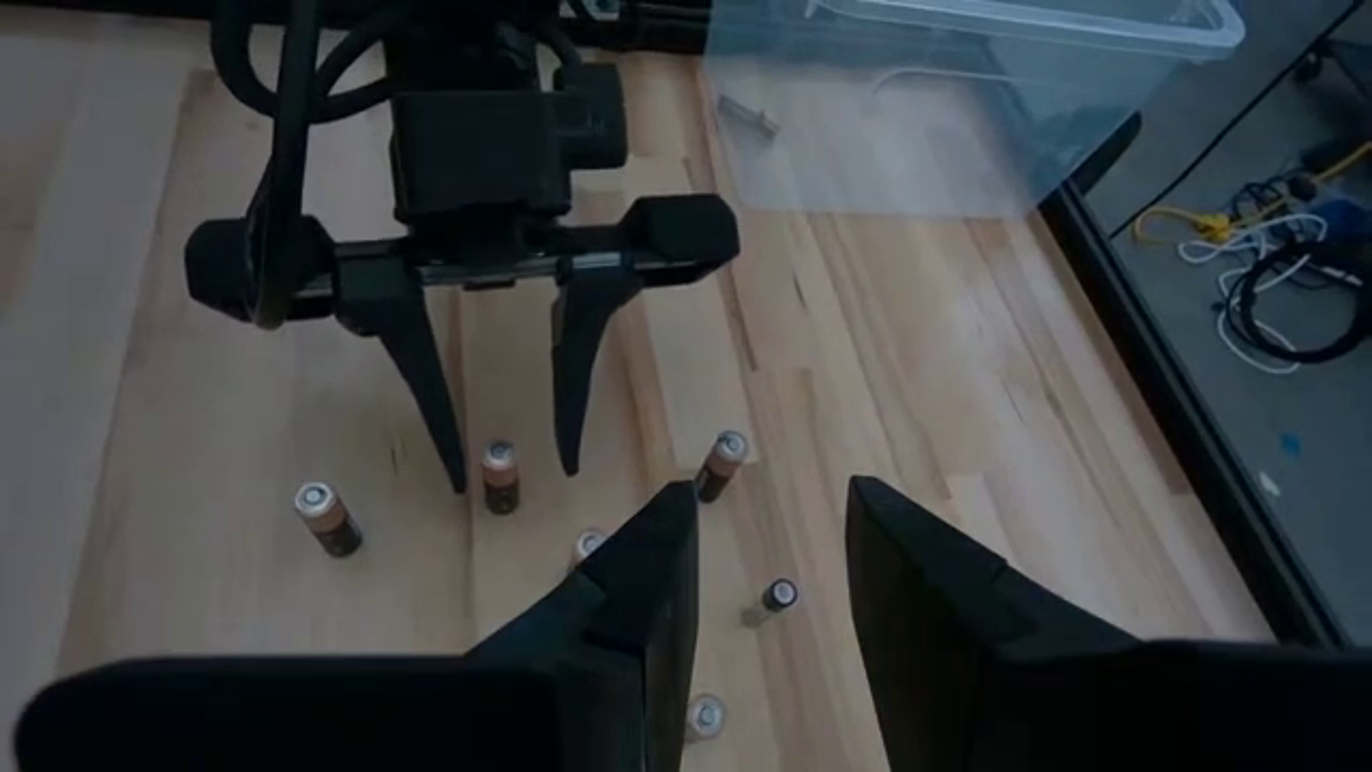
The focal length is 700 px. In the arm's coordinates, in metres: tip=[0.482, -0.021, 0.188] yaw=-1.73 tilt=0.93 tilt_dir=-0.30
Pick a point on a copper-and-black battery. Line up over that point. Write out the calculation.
Copper-and-black battery: pixel (498, 462)
Spot straight below the gripper: (627, 695)
Gap right in the picture: about -0.057 m
Gap up in the picture: about 0.071 m
Picture right, in the arm's axes = (cos(yaw), sin(yaw)) = (cos(-1.73), sin(-1.73)) = (-0.159, -0.987)
Picture up, in the arm's axes = (-sin(yaw), cos(yaw)) = (0.987, -0.159)
Move = gap right * picture right + gap up * picture up = -0.057 * (-0.159, -0.987) + 0.071 * (0.987, -0.159) = (0.079, 0.045) m
Goal = tip + move = (0.482, -0.021) + (0.079, 0.045) = (0.561, 0.024) m
Length of the move = sqrt(0.079^2 + 0.045^2) = 0.091 m
Lined up to begin with (within 0.02 m)? 0.091 >= 0.02, so no
